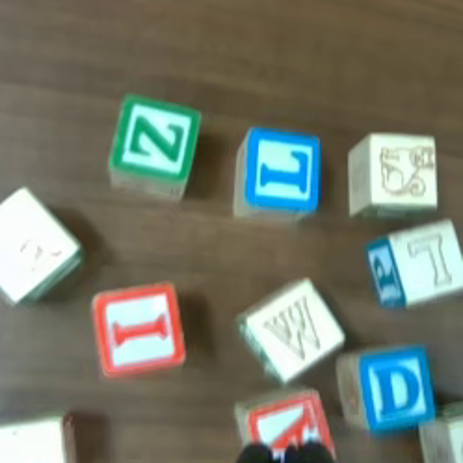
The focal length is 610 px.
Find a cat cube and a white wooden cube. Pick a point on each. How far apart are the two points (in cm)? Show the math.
Cat cube: pixel (21, 248), depth ≈ 21.8 cm
White wooden cube: pixel (291, 330), depth ≈ 23.7 cm
Difference in the image plane ≈ 10.2 cm
Depth difference = 23.7 - 21.8 = 1.9 cm
Total distance = √(difference in the image plane² + depth difference²) = √(10.2² + 1.9²) = 10.4 cm
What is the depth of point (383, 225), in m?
0.28
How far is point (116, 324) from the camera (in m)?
0.22
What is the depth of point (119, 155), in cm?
23.0
